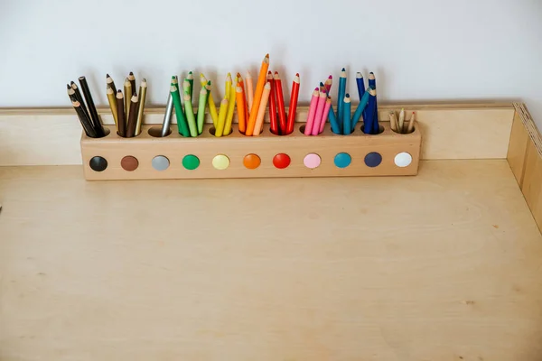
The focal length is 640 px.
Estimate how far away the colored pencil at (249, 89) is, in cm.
90.9
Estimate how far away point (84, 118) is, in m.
0.902
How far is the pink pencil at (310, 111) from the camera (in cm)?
89.8
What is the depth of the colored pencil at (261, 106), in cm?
90.2
